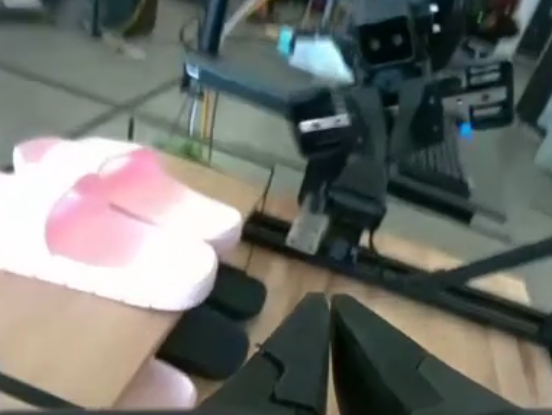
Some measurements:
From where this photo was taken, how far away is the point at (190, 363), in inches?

19.8 inches.

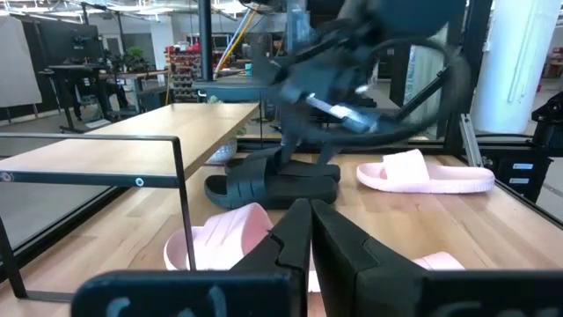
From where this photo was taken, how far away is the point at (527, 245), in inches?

15.4 inches.

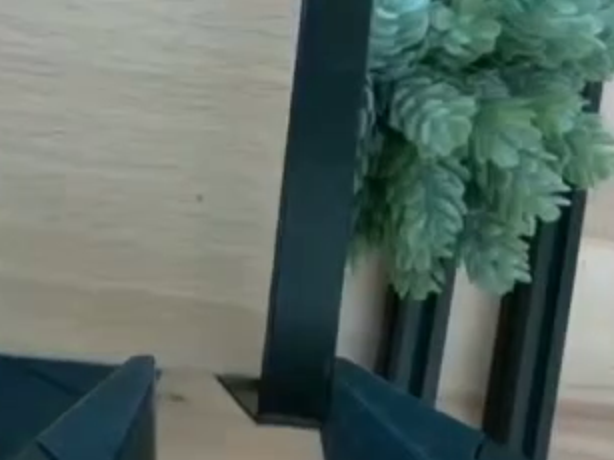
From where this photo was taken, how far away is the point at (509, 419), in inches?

11.9 inches.

